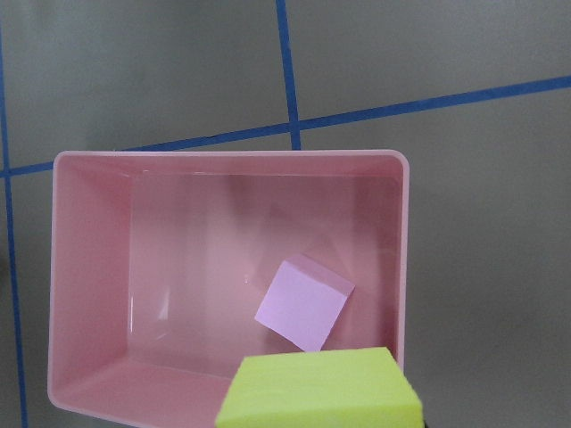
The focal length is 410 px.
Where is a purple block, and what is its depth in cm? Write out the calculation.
Location: (304, 300)
Edge pixels: (285, 336), (322, 266)
Size in the image = √((322 - 285)² + (336 - 266)²) = 79 px
Physical size ≈ 7.5 cm
Distance from the camera = focal length × physical size / size in the image = 410 × 7.5 / 79 = 38.9 cm
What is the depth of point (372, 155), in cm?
30.3
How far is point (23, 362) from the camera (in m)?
0.544
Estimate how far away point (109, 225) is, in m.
0.458
